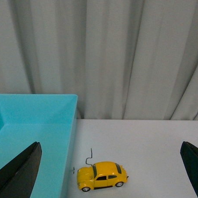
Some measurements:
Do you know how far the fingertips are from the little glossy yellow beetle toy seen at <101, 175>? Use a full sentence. The distance separating the little glossy yellow beetle toy seen at <101, 175> from the fingertips is 26.4 centimetres.
